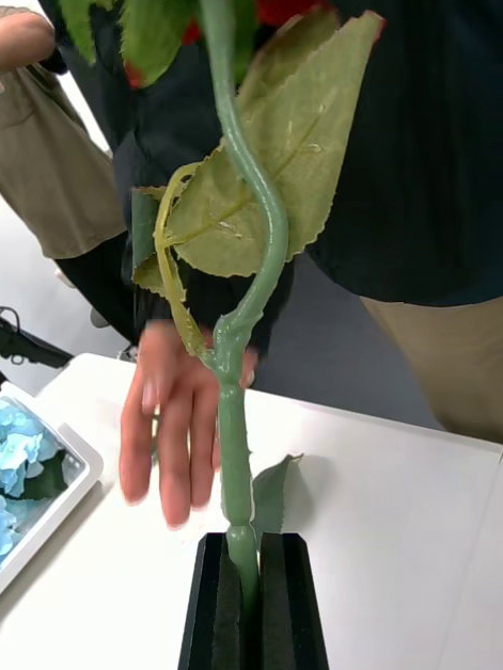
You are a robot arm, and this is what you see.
depth of point column 307, row 505
Answer in a sentence.
The range from the camera to point column 307, row 505 is 41.4 centimetres.

What's the distance between point column 402, row 481 and point column 295, row 116? Answer in a sentence.
A string stretched from point column 402, row 481 to point column 295, row 116 would measure 36.3 centimetres.

need distance point column 11, row 658 to point column 307, row 505
Answer in a sentence.
The vector from point column 11, row 658 to point column 307, row 505 has a length of 36.5 centimetres.

Is it point column 49, row 78 or point column 402, row 481 that's farther from the camera? Answer in a sentence.
Of point column 49, row 78 and point column 402, row 481, the one sitting further away is point column 49, row 78.

ok so point column 326, row 627 and point column 11, row 658, which one is further away from the camera in this shot
Answer in a sentence.
For point column 326, row 627 versus point column 11, row 658, the deeper object is point column 11, row 658.

